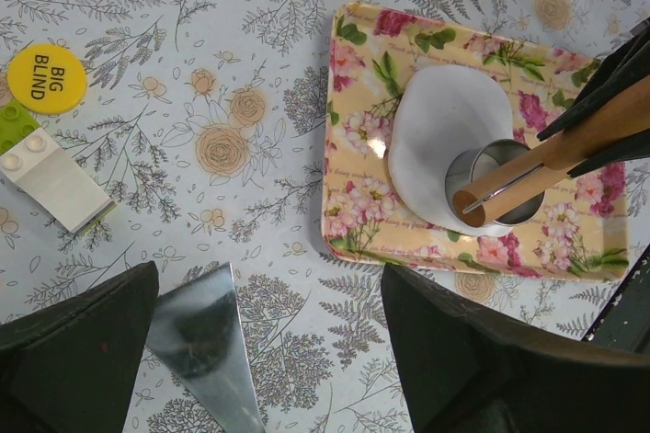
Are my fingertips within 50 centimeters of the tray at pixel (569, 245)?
Yep

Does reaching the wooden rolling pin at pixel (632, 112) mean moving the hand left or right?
right

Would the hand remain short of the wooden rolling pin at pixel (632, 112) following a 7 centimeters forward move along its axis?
Yep

